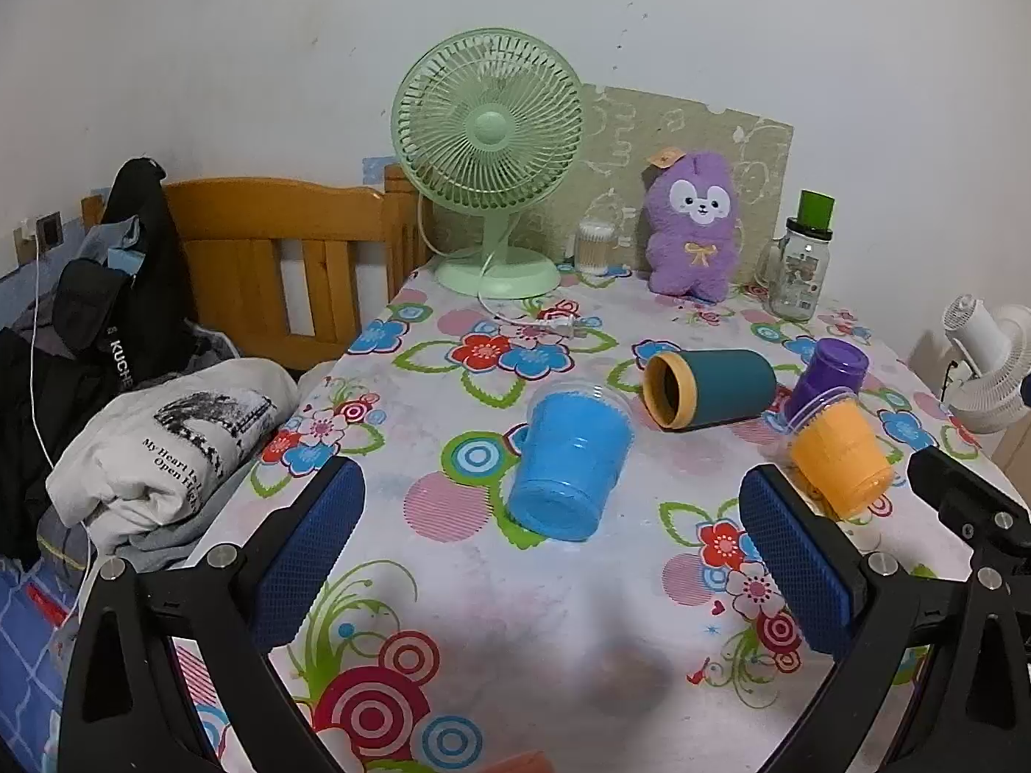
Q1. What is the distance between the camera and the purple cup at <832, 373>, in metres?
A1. 0.32 metres

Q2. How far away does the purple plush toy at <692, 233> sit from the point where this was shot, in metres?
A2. 0.59 metres

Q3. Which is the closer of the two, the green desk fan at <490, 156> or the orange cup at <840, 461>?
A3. the orange cup

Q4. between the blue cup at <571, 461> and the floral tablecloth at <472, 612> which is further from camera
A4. the blue cup

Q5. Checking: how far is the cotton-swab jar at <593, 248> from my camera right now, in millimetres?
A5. 661 millimetres

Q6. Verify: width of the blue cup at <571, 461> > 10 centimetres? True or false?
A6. false

